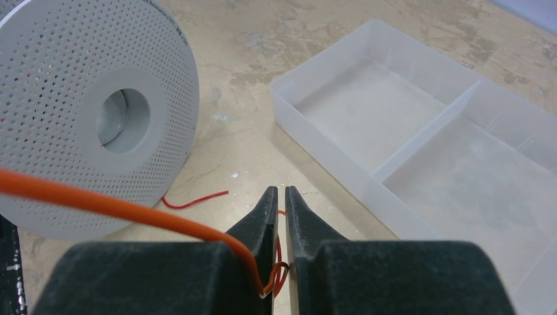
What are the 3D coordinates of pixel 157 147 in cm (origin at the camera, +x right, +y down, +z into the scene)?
(-12.1, -1.4, 27.4)

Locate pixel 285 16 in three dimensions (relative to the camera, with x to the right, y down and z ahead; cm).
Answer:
(0.2, -23.4, 45.7)

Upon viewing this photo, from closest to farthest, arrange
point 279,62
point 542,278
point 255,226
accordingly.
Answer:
point 255,226 → point 542,278 → point 279,62

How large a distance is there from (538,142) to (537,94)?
103 millimetres

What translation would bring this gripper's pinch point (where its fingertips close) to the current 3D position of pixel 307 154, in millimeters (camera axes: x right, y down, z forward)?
(28, -24, 173)

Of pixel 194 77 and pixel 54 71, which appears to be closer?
pixel 54 71

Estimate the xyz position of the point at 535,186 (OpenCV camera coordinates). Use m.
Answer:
(0.252, 0.025, 0.282)

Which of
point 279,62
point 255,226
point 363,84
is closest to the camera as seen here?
point 255,226

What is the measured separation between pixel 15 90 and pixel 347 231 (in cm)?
26.3

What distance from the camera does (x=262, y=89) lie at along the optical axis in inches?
14.86

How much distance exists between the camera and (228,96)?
0.375 meters

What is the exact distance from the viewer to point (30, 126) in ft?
0.542

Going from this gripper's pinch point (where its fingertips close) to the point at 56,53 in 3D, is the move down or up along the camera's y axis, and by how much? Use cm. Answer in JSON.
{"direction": "up", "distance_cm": 8.0}

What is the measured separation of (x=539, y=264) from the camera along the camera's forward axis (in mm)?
246

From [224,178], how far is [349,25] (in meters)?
0.306

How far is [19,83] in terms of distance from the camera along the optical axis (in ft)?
0.504

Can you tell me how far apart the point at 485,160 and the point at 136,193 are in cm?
35.5

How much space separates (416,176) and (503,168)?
91 millimetres

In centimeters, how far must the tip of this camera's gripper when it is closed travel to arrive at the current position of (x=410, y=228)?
14.6

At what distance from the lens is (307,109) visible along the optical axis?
35.4cm

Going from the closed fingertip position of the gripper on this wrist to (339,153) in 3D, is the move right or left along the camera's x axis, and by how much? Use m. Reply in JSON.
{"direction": "right", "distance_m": 0.053}

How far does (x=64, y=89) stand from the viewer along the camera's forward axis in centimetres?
17.7

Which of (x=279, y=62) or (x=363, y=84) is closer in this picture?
(x=363, y=84)

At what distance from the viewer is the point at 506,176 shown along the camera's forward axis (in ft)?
0.951

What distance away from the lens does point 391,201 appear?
0.238 meters

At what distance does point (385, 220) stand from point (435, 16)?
0.353m

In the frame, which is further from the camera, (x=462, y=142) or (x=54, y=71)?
(x=462, y=142)
